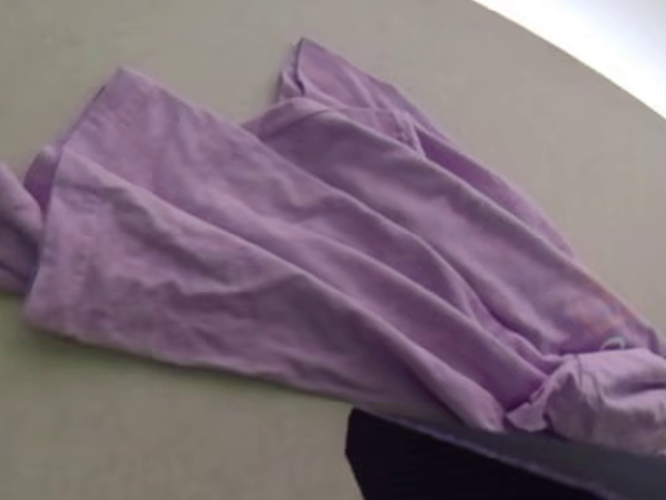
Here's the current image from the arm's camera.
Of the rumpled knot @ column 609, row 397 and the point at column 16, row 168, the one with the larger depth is the rumpled knot @ column 609, row 397.
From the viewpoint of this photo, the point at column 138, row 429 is 0.27 m away.
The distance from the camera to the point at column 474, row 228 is 0.38 m.
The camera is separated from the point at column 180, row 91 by 0.34 m.
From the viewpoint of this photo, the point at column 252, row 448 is 0.29 m away.
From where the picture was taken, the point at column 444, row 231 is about 0.36 m away.
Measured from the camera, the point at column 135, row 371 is 0.28 m away.
